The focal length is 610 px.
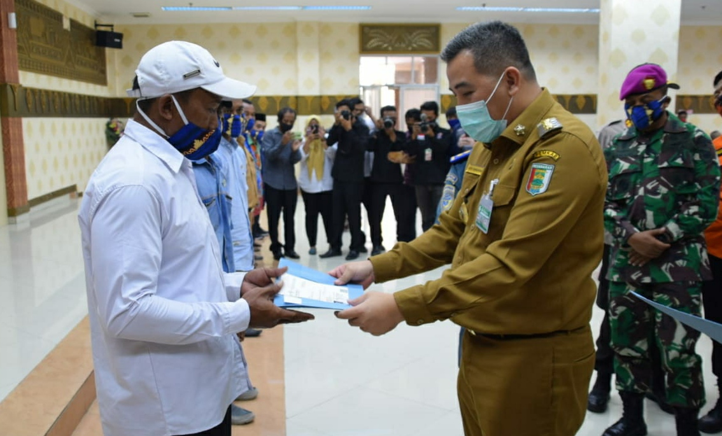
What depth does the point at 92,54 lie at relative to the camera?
1203 centimetres

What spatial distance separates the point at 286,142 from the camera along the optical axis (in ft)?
21.0

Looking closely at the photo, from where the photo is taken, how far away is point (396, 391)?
331cm

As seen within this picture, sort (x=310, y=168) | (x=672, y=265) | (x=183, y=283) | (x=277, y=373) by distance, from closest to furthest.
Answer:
1. (x=183, y=283)
2. (x=672, y=265)
3. (x=277, y=373)
4. (x=310, y=168)

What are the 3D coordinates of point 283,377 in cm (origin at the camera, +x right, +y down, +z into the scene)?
(-44, 91, 350)

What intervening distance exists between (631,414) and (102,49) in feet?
41.3

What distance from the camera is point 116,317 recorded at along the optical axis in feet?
4.18

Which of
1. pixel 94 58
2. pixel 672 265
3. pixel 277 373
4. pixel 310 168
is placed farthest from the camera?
pixel 94 58

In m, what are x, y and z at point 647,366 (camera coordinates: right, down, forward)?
(1.27, 0.66, 2.71)

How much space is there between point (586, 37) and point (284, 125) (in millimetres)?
9972

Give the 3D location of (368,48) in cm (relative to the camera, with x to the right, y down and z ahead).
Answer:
(17, -369, 1329)

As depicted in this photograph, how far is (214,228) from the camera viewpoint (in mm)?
2475

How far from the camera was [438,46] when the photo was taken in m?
13.4

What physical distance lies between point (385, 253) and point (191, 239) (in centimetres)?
72

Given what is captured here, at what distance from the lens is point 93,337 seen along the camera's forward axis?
1445mm

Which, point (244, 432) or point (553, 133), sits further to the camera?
point (244, 432)

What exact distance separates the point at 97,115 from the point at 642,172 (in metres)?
11.7

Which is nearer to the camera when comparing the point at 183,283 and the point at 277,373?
the point at 183,283

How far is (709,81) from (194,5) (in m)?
11.7

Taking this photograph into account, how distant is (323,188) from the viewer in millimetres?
6766

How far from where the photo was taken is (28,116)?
29.4ft

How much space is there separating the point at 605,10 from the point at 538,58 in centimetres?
796

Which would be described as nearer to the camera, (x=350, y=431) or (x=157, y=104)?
(x=157, y=104)
